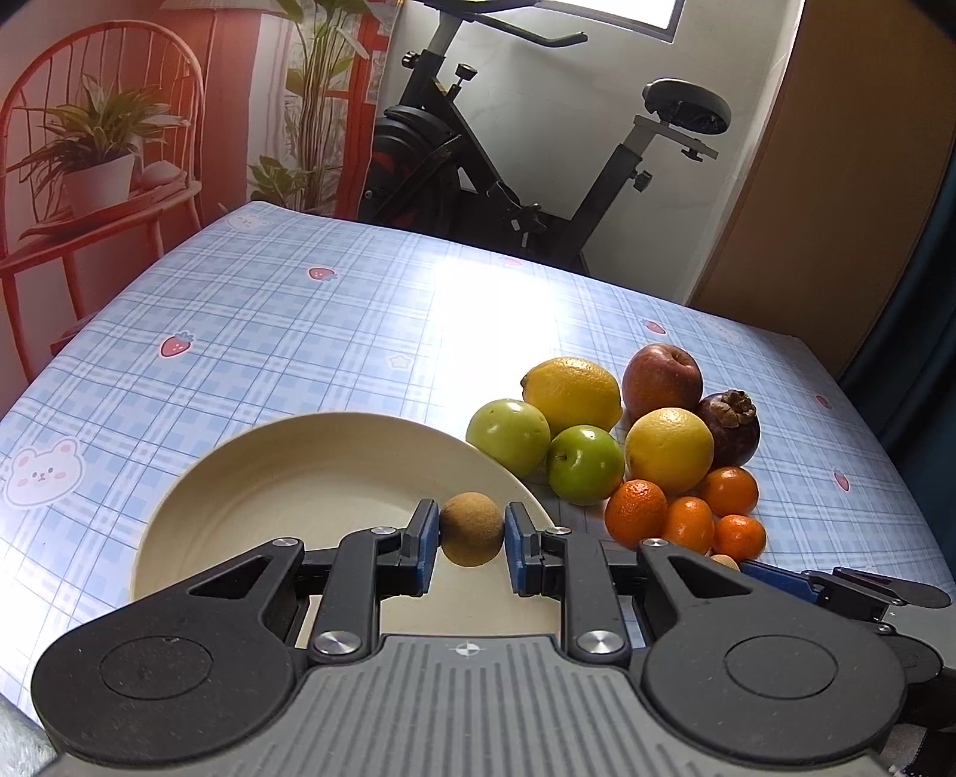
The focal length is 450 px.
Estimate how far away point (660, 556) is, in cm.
8.7
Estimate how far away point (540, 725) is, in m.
0.04
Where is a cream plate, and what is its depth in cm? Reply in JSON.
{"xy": [316, 479], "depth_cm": 22.4}
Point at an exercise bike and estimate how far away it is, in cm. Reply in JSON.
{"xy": [423, 138], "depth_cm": 102.6}
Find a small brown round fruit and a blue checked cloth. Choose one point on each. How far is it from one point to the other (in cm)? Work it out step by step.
Small brown round fruit: at (469, 519), depth ~ 13.8 cm
Blue checked cloth: at (276, 314), depth ~ 33.1 cm
Difference in the image plane ~ 18.8 cm
Depth difference = 33.1 - 13.8 = 19.3 cm
Distance = sqrt(difference in the image plane**2 + depth difference**2) = sqrt(18.8**2 + 19.3**2) = 26.9 cm
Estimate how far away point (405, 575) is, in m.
0.10
